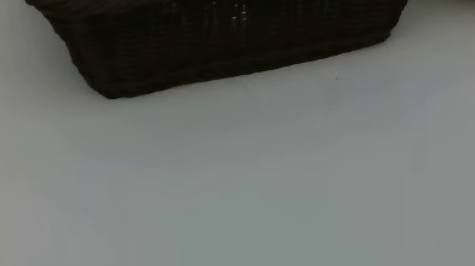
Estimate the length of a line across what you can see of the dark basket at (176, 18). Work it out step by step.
Physical span ≈ 25.3 cm
Opposite edges: (47, 18), (398, 18)
Span in pixels = 398 − 47 = 351 px
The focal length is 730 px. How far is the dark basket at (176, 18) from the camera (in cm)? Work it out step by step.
Distance = focal length × physical span / span in pixels = 730 × 25.3 / 351 = 52.6 cm
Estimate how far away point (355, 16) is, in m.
0.534
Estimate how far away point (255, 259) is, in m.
0.454
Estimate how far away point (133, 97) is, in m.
0.536
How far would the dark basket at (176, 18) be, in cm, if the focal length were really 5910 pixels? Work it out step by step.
Distance = focal length × physical span / span in pixels = 5910 × 25.3 / 351 = 426.0 cm
